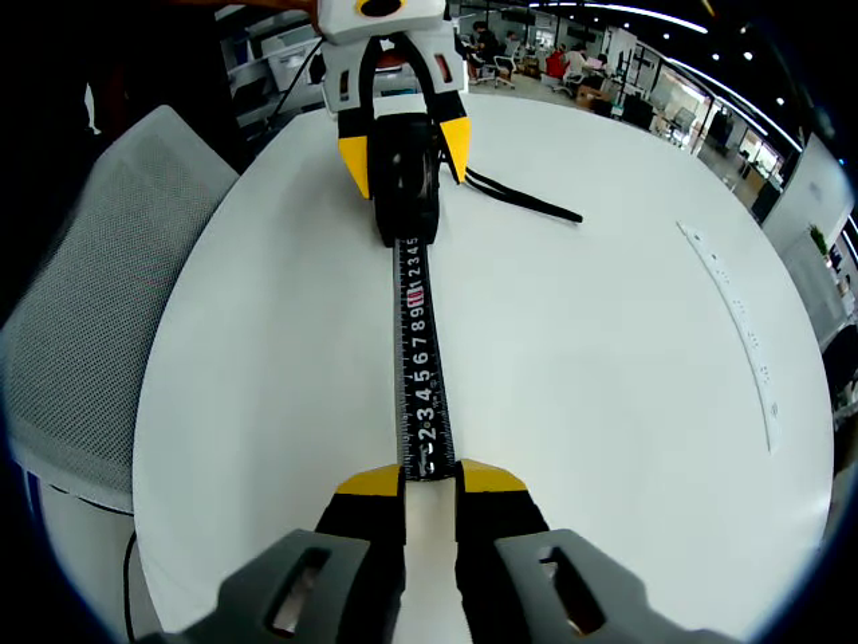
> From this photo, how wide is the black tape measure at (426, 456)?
Approx. 0.9 inches.
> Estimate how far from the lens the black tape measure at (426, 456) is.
Approx. 4.5 inches.
